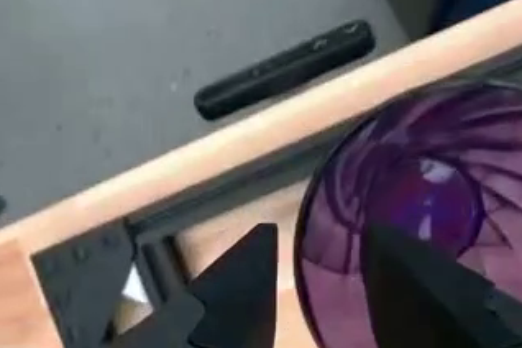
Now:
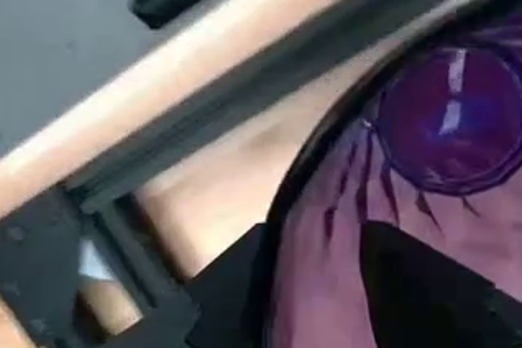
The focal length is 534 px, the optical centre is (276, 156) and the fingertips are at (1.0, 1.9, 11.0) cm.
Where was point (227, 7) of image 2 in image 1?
[273, 110]
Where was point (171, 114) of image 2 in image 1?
[219, 178]
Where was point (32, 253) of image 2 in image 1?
[88, 271]
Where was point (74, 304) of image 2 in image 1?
[109, 319]
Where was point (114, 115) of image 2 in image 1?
[173, 174]
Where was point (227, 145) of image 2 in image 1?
[255, 210]
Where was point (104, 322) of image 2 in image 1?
[119, 329]
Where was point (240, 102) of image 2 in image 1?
[274, 176]
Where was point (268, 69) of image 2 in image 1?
[298, 156]
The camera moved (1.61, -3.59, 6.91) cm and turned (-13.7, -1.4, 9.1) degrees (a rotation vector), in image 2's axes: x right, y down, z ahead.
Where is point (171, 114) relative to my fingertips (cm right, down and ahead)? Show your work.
Match in image 1: (219, 178)
Lens distortion: small
Corrected for the turn = (219, 178) rotated by (13.7, 1.4, -9.1) degrees = (225, 57)
Parallax in y = 57 − 114 = -57 px
Pixels from centre = 57 − 156 = -99 px
Depth = (focal length × move down − pixels from centre × move ahead) ÷ parallax = (534 × (-3.59) − (-99) × 6.91) ÷ (-57) = (-1917.06 − (-684.09)) ÷ (-57) = -1232.97 ÷ (-57) = 21.6 cm
Right of the camera = (x − centre x) × depth ÷ focal length = (171 − 276) × 21.6 ÷ 534 = -4.2 cm
Down from the camera = (y − centre y) × depth ÷ focal length = (114 − 156) × 21.6 ÷ 534 = -1.7 cm
Offset = (right, down, depth) − fingertips = (-4.2, -1.7, 21.6) − (1.0, 1.9, 11.0) = (-5.2, -3.6, 10.6) cm
Is that point where the fingertips would close? no
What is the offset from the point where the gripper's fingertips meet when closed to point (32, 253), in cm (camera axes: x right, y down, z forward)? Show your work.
Match in image 1: (88, 271)
Lens distortion: small
Corrected for the turn = (88, 271) rotated by (13.7, 1.4, -9.1) degrees = (117, 168)
Parallax in x = 117 − 32 = 85 px
Pixels from centre = 117 − 276 = -159 px
Depth = (focal length × move right − pixels from centre × move ahead) ÷ parallax = (534 × 1.61 − (-159) × 6.91) ÷ 85 = (859.74 − (-1098.69)) ÷ 85 = 1958.43 ÷ 85 = 23.0 cm
Right of the camera = (x − centre x) × depth ÷ focal length = (32 − 276) × 23.0 ÷ 534 = -10.5 cm
Down from the camera = (y − centre y) × depth ÷ focal length = (253 − 156) × 23.0 ÷ 534 = 4.2 cm
Offset = (right, down, depth) − fingertips = (-10.5, 4.2, 23.0) − (1.0, 1.9, 11.0) = (-11.5, 2.3, 12.0) cm
Is that point where the fingertips would close? no
